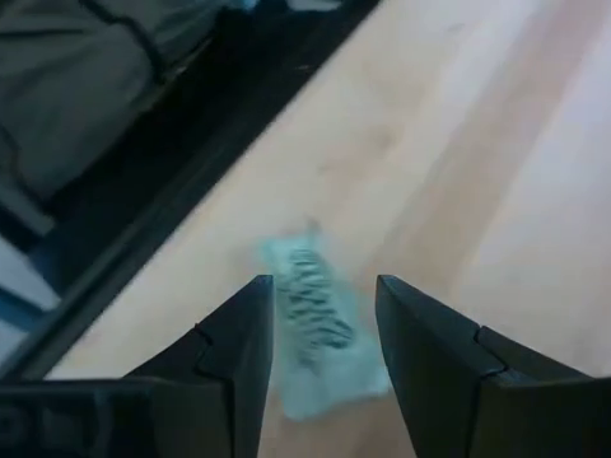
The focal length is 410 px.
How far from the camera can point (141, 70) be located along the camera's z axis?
1.466 ft

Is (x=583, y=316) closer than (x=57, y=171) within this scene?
Yes

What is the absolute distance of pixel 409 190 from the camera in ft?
0.488

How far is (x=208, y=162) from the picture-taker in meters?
0.181

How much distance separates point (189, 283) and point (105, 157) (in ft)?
1.128

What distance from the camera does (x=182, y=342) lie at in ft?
0.231

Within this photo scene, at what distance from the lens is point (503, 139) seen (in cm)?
15.1

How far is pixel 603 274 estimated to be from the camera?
12.0 cm

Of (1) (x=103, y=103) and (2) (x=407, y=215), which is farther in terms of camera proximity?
(1) (x=103, y=103)

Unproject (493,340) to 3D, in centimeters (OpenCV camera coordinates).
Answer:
(3.1, 1.8, 6.9)

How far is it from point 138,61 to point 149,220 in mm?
345

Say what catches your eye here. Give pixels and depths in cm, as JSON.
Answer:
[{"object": "sachet", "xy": [320, 333], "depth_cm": 12.2}]

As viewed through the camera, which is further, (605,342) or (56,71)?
(56,71)

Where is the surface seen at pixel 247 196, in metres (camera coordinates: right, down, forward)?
(-0.023, -0.013, 0.163)

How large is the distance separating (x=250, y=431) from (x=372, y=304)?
63 millimetres

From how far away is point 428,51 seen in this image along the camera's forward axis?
184 millimetres

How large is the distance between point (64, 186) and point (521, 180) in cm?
43.8

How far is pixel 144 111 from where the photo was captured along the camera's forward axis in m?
0.450
